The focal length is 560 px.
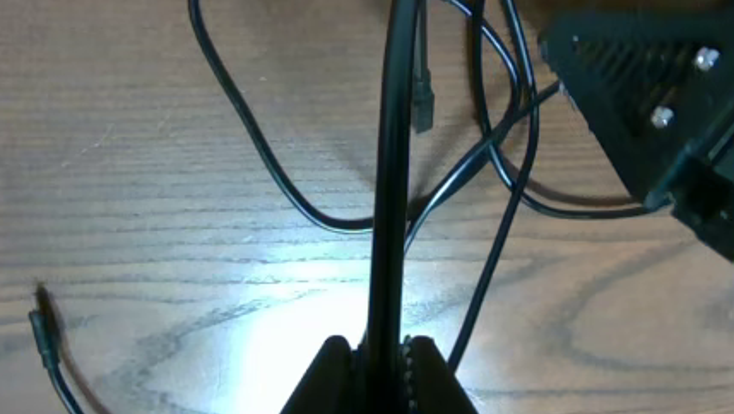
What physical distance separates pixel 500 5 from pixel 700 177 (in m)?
0.122

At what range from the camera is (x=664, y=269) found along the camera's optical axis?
29.3cm

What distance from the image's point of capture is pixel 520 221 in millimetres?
273

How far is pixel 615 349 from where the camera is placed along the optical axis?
0.299 m

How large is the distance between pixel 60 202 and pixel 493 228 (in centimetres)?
19.5

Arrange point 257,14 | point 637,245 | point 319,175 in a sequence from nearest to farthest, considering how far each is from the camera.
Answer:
point 257,14
point 319,175
point 637,245

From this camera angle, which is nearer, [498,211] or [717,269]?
[498,211]

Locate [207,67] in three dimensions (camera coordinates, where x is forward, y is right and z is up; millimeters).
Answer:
(234, -67, 59)

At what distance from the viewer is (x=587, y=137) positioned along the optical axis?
26.9 cm

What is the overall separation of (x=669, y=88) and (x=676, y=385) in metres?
0.214

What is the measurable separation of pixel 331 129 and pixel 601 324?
0.578 ft

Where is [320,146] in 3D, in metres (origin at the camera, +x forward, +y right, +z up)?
(0.249, -0.021, 0.027)

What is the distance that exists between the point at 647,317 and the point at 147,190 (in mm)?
260

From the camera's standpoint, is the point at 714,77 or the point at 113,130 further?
the point at 113,130

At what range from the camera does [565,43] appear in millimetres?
199

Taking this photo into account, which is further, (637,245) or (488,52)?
(637,245)

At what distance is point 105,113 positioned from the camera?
23.2 cm

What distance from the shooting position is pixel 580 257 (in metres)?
0.283

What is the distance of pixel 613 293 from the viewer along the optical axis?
29.1cm

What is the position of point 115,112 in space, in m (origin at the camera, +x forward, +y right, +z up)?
(0.233, -0.105, 0.040)

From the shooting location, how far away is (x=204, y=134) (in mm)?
240

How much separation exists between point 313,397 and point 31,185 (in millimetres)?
212

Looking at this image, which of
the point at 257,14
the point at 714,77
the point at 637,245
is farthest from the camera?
the point at 637,245
